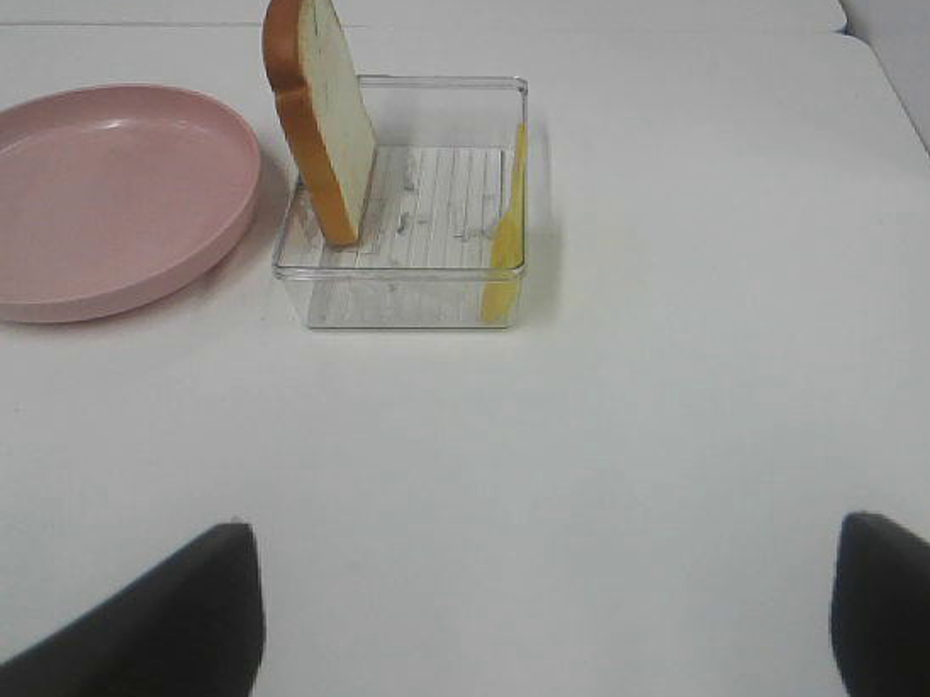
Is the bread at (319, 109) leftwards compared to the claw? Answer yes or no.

yes

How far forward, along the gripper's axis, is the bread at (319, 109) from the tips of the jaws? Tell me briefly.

Still 372 millimeters.

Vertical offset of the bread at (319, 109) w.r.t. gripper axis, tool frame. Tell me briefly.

Offset is 35 millimeters up.

